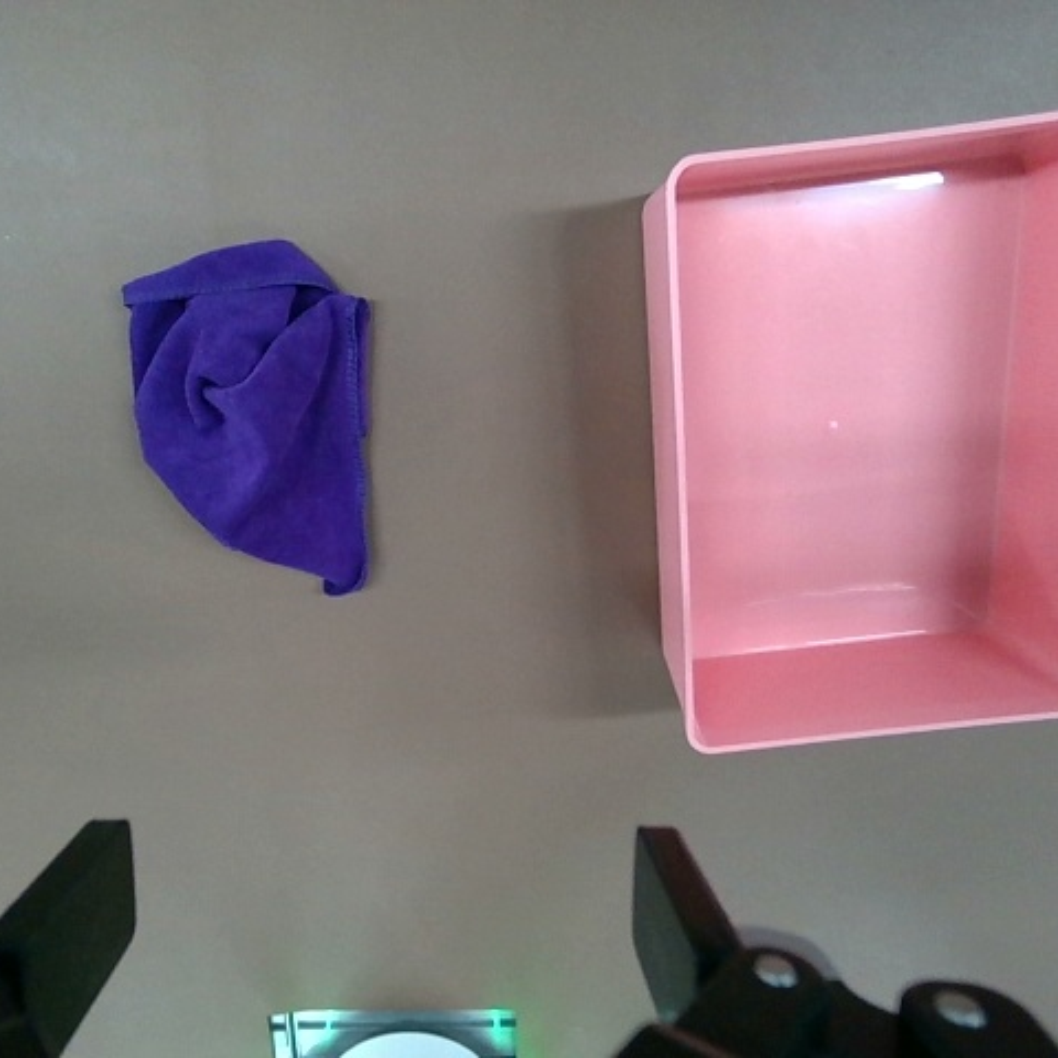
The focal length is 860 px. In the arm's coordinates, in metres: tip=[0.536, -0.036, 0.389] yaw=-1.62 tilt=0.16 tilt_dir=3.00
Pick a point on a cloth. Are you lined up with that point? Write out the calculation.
Cloth: pixel (245, 336)
Where the gripper would land: (434, 457)
Error right in the image ≈ -0.105 m
Error up in the image ≈ 0.079 m
Image right, in the arm's axes = (cos(yaw), sin(yaw)) = (cos(-1.62), sin(-1.62)) = (-0.049, -0.999)
Image up, in the arm's axes = (-sin(yaw), cos(yaw)) = (0.999, -0.049)
Move = error right * image right + error up * image up = -0.105 * (-0.049, -0.999) + 0.079 * (0.999, -0.049) = (0.084, 0.101) m
Target = tip + move = (0.536, -0.036) + (0.084, 0.101) = (0.620, 0.065) m
Distance to move = sqrt(0.084^2 + 0.101^2) = 0.131 m
Lined up (within 0.02 m)? 0.131 >= 0.02, so no
